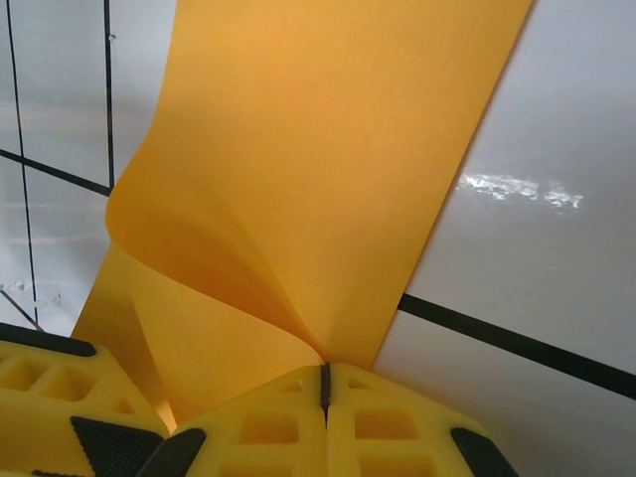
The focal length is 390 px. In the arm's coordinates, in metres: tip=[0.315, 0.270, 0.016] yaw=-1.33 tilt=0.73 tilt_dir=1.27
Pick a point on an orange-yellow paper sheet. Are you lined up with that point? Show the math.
Orange-yellow paper sheet: pixel (274, 204)
Where the gripper would land, going straight down: (338, 380)
Error right in the image ≈ -0.017 m
Error up in the image ≈ 0.043 m
Image right, in the arm's axes = (cos(yaw), sin(yaw)) = (cos(-1.33), sin(-1.33)) = (0.238, -0.971)
Image up, in the arm's axes = (-sin(yaw), cos(yaw)) = (0.971, 0.238)
Move = error right × image right + error up × image up = -0.017 × (0.238, -0.971) + 0.043 × (0.971, 0.238) = (0.038, 0.027) m
Target = tip + move = (0.315, 0.270) + (0.038, 0.027) = (0.353, 0.297) m
Length of the move = √(0.038² + 0.027²) = 0.047 m
Lined up (within 0.02 m)? 0.047 ≥ 0.02, so no
